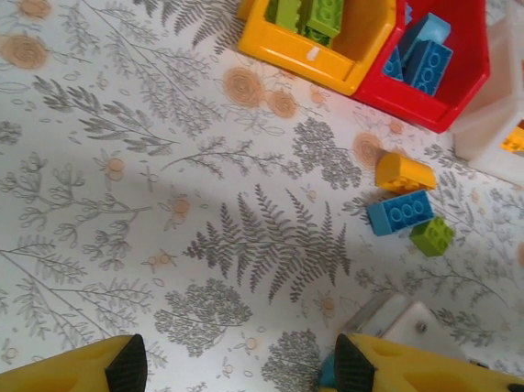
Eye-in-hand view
Printing this photo line by line beginning at the top, would the blue lego at 400,212 start printing earlier than the blue brick at 430,59?

No.

In a left-right flipped copy of this image, is the blue lego at 400,212 to the left or right of the gripper?

Left.

Would rotating the camera to the left push the lime green lego at 433,237 further from the centre of view?

Yes.

